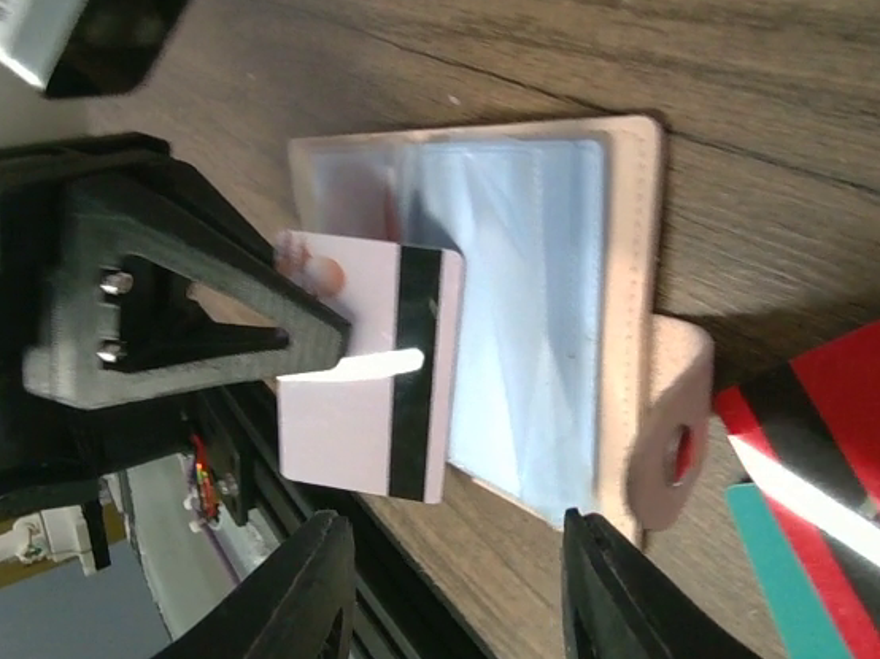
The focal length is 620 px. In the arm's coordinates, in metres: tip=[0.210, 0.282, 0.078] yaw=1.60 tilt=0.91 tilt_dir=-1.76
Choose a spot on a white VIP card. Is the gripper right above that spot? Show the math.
White VIP card: at (364, 424)
Going straight down, the gripper lands at: (686, 438)
Error right in the picture ≈ -0.091 m
Error up in the picture ≈ -0.021 m (measured parallel to the ground, though from here the point appears above the landing spot)
Picture right, in the arm's axes = (cos(yaw), sin(yaw)) = (cos(1.60), sin(1.60)) = (-0.029, 1.000)
Picture up, in the arm's axes = (-sin(yaw), cos(yaw)) = (-1.000, -0.029)
Move = error right * picture right + error up * picture up = -0.091 * (-0.029, 1.000) + (-0.021) * (-1.000, -0.029) = (0.024, -0.090) m
Target = tip + move = (0.210, 0.282) + (0.024, -0.090) = (0.234, 0.192) m
Length of the move = sqrt(0.024^2 + (-0.090)^2) = 0.093 m
Lined up (within 0.02 m)? 0.093 >= 0.02, so no
